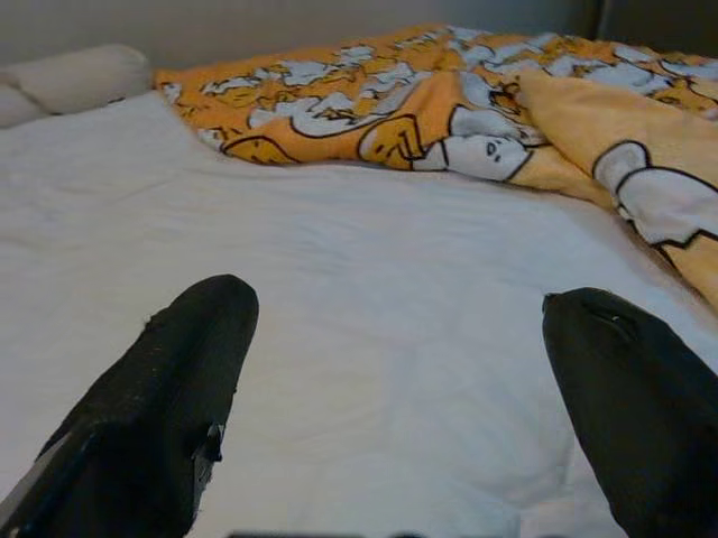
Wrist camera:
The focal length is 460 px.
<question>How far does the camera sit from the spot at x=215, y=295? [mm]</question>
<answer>About 89 mm.</answer>
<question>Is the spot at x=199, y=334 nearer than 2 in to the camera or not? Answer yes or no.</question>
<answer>No.</answer>
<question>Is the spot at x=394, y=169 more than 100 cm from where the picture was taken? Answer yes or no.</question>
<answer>No.</answer>
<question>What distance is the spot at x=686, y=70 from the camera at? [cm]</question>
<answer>About 79.2 cm.</answer>
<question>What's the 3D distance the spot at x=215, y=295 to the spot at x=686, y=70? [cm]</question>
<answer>About 98.2 cm.</answer>
